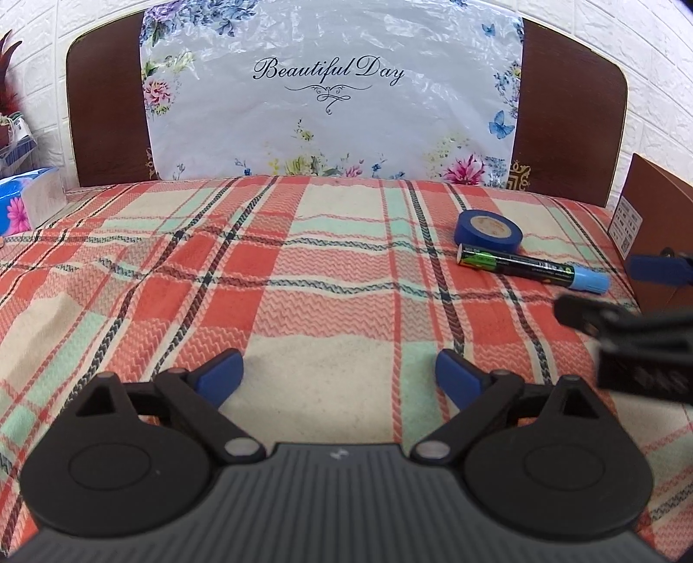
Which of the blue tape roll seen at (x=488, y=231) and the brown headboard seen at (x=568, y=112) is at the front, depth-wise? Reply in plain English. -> It looks like the blue tape roll is nearer.
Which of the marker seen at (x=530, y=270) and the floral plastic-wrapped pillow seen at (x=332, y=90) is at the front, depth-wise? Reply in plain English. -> It looks like the marker is nearer.
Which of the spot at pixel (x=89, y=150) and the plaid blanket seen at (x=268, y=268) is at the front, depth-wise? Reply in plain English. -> It looks like the plaid blanket seen at (x=268, y=268) is nearer.
